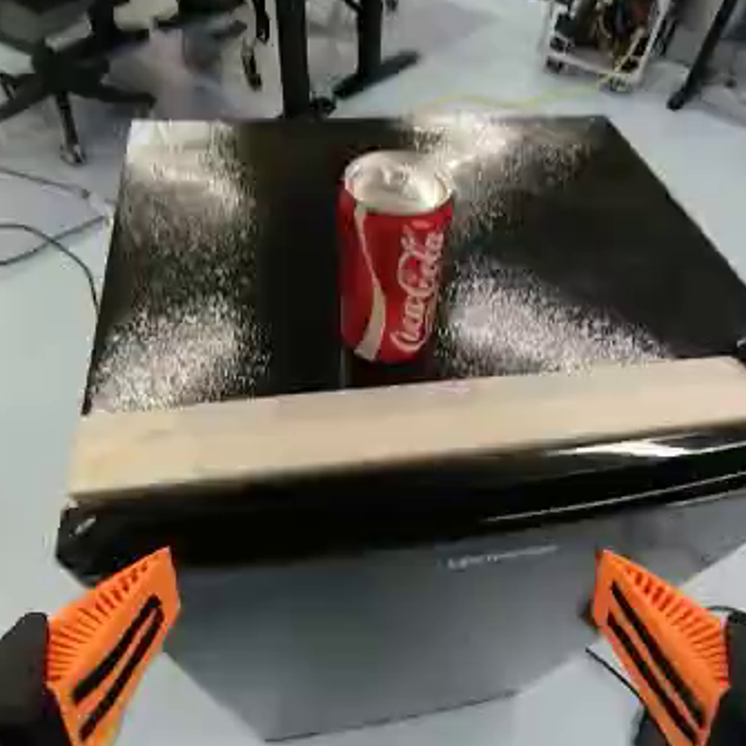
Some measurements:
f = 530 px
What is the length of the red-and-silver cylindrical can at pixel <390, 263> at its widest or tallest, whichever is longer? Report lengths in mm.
approx. 115 mm
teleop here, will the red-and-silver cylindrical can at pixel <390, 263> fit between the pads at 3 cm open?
no
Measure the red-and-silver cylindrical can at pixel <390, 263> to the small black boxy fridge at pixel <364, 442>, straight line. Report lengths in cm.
approx. 9.6 cm
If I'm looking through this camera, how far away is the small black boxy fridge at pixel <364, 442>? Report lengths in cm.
approx. 29.9 cm
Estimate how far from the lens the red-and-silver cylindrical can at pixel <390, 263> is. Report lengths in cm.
approx. 27.4 cm
